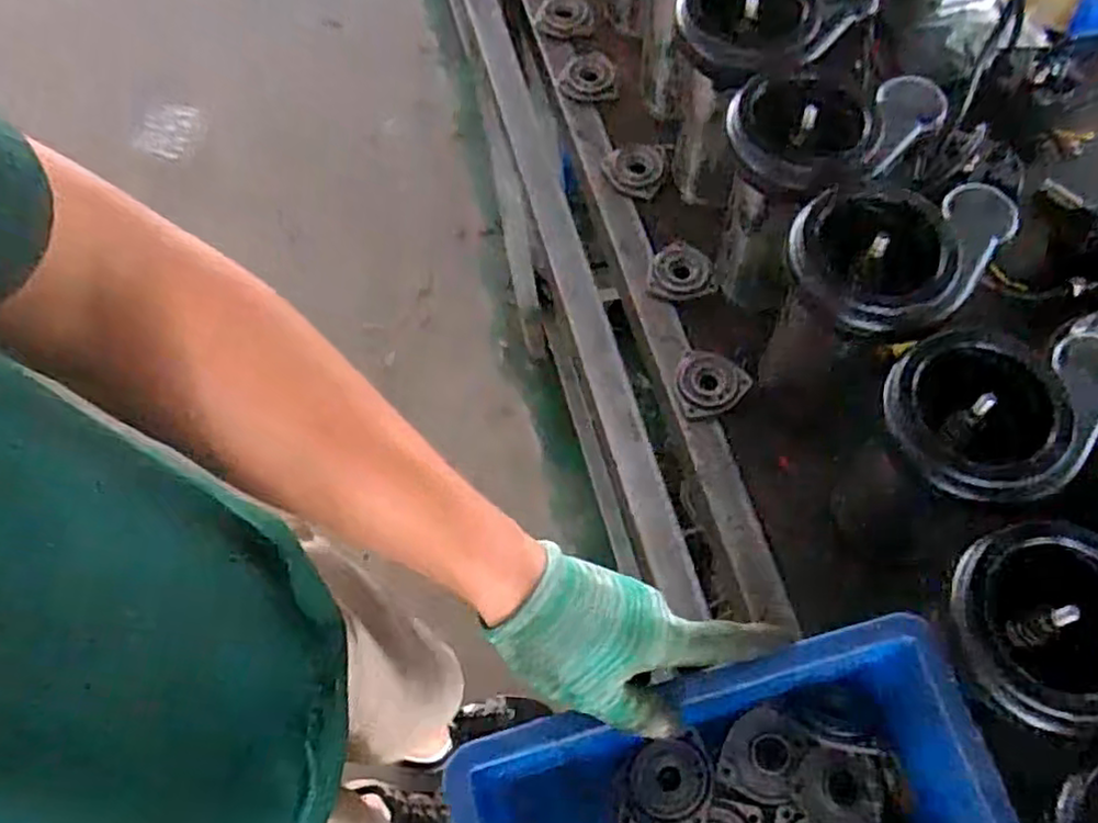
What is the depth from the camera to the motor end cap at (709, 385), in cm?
66.5
